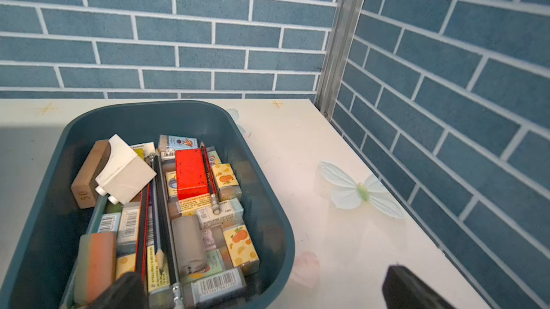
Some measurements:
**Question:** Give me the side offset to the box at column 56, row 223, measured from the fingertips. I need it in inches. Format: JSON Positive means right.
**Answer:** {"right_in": -6.0}

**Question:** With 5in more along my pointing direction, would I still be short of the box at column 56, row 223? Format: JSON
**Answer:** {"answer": false}

